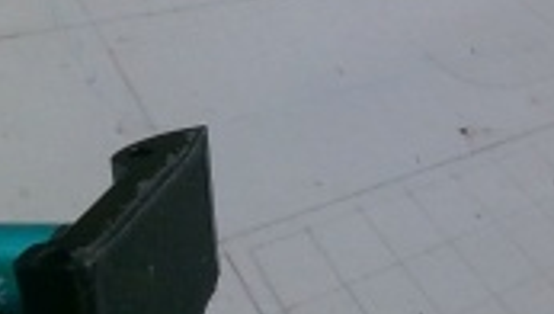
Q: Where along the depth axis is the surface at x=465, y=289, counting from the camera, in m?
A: 0.207 meters from the camera.
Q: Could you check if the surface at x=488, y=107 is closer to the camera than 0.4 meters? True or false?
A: true
